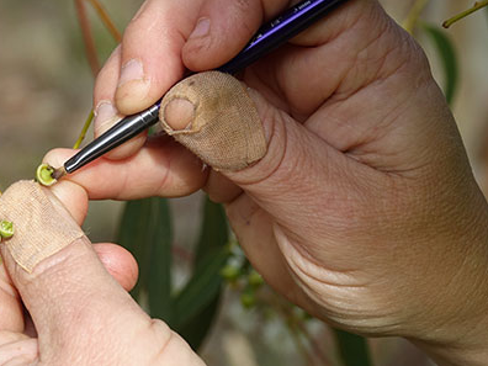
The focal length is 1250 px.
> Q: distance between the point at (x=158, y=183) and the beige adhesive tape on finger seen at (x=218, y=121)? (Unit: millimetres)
52
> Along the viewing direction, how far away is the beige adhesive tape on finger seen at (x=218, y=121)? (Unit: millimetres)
288
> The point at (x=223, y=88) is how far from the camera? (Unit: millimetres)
289
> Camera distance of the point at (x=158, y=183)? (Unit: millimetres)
336
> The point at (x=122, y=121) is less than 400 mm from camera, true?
yes
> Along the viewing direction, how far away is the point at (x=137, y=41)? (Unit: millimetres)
309
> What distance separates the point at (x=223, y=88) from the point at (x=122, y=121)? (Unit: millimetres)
28
